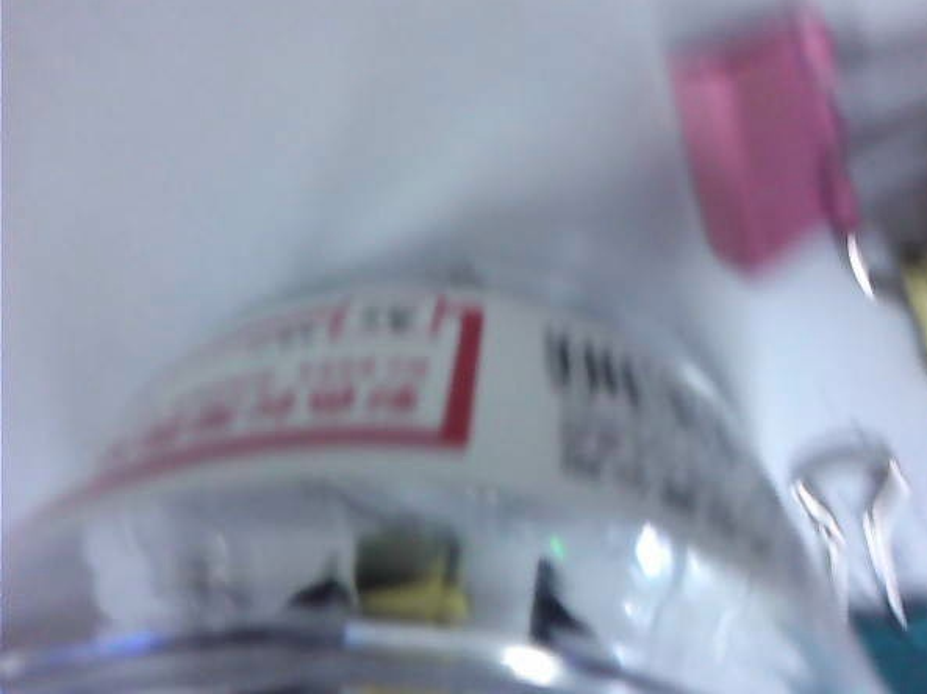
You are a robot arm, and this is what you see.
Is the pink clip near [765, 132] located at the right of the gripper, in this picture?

yes

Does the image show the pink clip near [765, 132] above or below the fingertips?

above

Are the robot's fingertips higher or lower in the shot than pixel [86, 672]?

higher

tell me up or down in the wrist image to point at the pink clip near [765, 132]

up

